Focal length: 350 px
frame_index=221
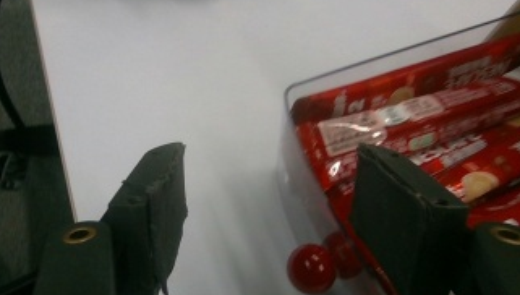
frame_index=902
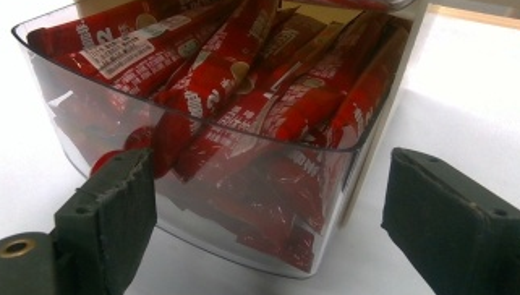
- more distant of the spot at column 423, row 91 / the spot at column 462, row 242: The spot at column 423, row 91
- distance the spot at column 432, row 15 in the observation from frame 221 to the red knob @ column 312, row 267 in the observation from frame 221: 0.302 metres
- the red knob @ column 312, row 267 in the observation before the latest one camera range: 0.122 metres
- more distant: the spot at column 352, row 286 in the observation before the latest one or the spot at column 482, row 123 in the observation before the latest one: The spot at column 482, row 123 in the observation before the latest one
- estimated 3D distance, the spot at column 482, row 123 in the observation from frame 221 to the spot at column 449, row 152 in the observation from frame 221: 0.024 metres
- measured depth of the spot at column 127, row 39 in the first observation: 0.227 metres
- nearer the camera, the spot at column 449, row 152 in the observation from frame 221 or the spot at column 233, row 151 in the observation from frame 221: The spot at column 449, row 152 in the observation from frame 221
